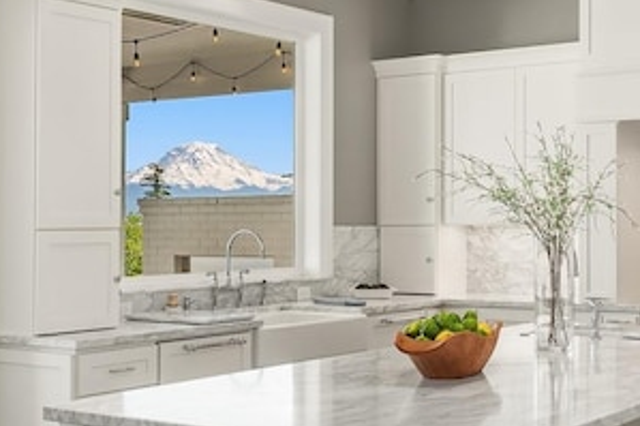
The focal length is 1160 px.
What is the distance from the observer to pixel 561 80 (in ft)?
22.4

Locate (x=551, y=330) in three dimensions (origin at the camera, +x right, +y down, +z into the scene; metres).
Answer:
(0.79, 0.40, 3.90)

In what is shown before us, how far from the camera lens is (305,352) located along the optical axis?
5.85 metres

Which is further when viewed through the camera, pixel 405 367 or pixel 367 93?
pixel 367 93

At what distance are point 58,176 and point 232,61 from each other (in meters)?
2.13

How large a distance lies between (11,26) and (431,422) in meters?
3.06

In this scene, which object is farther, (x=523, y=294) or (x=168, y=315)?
(x=523, y=294)

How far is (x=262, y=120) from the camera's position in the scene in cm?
714

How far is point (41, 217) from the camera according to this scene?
4.89 meters

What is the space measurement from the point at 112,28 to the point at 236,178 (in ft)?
6.64

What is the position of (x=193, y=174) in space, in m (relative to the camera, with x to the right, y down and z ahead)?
(-0.74, -0.23, 6.90)

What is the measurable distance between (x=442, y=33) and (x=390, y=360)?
4.35 metres

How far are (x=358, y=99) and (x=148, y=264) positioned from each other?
6.14 feet

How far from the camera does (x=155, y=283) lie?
604 cm

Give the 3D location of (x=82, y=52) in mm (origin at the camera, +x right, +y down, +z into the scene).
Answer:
(-1021, -692, 5056)

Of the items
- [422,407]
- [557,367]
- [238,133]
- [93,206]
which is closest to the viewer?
[422,407]

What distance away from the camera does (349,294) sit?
7207 millimetres

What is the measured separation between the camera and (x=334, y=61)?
723 centimetres

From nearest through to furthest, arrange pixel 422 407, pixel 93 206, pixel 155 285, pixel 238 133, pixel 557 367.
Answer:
pixel 422 407
pixel 557 367
pixel 93 206
pixel 155 285
pixel 238 133

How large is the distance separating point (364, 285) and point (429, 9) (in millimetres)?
1974

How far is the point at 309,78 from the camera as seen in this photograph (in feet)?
23.4

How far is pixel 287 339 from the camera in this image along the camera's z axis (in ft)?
18.9
